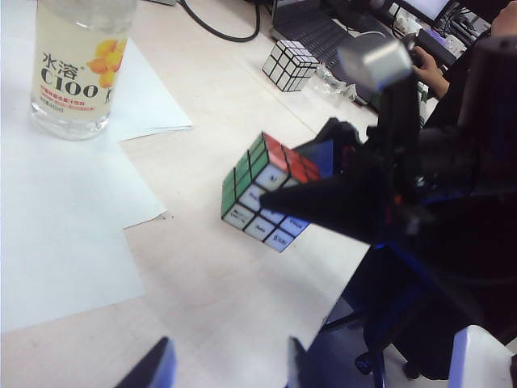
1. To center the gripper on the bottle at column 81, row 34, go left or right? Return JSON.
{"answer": "left"}
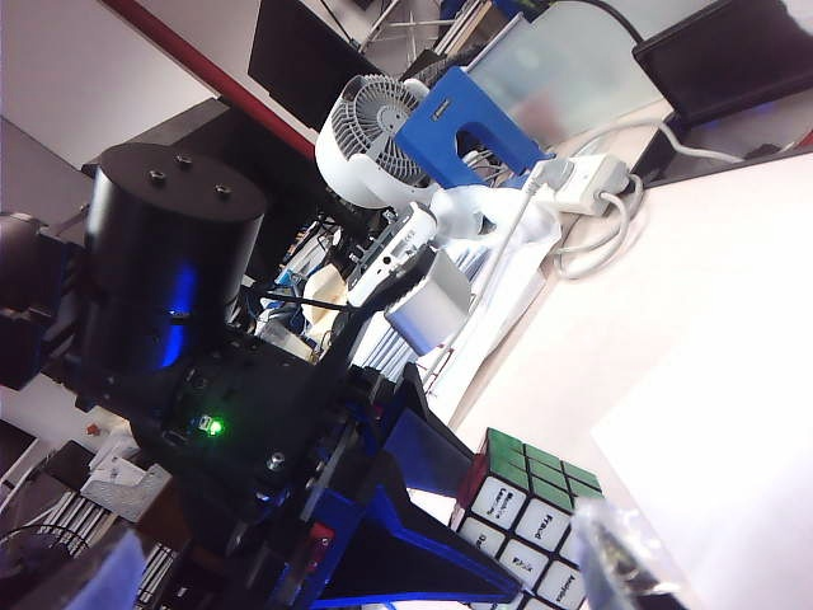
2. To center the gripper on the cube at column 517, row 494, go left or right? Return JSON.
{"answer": "right"}
